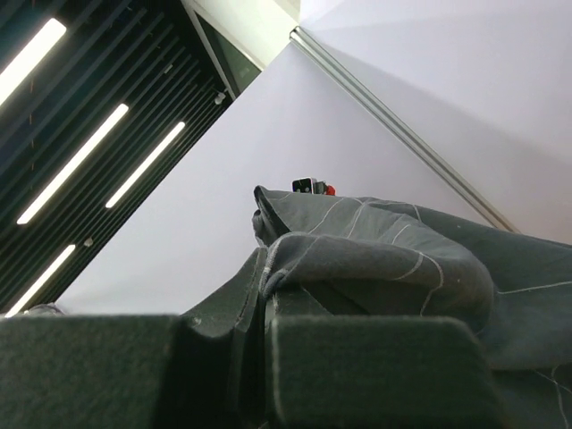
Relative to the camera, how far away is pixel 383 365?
0.03 meters

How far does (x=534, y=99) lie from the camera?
0.53 m

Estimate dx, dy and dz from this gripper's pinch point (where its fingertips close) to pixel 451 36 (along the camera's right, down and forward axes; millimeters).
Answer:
(277, -302, 404)

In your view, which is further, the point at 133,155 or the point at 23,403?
the point at 133,155

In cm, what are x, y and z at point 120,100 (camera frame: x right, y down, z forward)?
(-122.1, -83.5, 258.1)

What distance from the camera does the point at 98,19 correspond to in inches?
79.88

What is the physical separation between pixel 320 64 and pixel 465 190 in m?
0.52

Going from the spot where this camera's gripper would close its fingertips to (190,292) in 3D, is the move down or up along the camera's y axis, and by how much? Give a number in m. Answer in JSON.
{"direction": "down", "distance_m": 0.204}

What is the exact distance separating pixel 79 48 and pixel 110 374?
8.203 feet

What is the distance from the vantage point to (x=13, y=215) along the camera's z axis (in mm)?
2437

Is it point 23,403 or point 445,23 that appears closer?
point 23,403

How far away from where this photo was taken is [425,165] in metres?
0.95

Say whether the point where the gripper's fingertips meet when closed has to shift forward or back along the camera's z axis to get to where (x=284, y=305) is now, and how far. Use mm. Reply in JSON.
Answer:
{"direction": "back", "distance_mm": 63}

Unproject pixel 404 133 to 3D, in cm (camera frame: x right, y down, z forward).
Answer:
(32.3, -21.0, 92.6)

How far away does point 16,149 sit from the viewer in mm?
2080

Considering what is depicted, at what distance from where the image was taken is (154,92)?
9.352ft

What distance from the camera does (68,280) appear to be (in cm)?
369.4

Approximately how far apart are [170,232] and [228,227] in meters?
0.16

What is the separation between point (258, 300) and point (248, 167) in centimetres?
88.1

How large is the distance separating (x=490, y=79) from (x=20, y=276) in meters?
3.63

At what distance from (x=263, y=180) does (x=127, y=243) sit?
0.42 m

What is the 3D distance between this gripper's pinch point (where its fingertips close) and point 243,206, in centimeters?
81.5

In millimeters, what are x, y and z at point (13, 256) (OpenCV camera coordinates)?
(-2136, 347, 2723)

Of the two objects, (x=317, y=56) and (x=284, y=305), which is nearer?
(x=284, y=305)

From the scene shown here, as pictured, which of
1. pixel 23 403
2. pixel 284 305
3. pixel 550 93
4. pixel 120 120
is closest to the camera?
pixel 23 403

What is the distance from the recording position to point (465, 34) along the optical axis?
0.53m

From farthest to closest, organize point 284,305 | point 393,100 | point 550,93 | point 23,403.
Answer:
point 393,100, point 550,93, point 284,305, point 23,403
